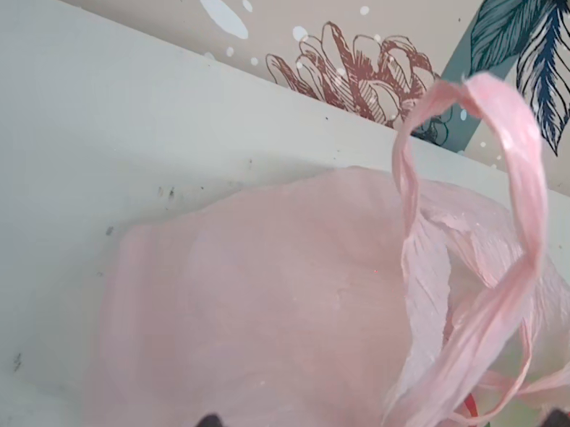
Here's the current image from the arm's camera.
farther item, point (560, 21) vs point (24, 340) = point (560, 21)
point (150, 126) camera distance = 51.0 cm
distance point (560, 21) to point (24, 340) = 61.6 cm
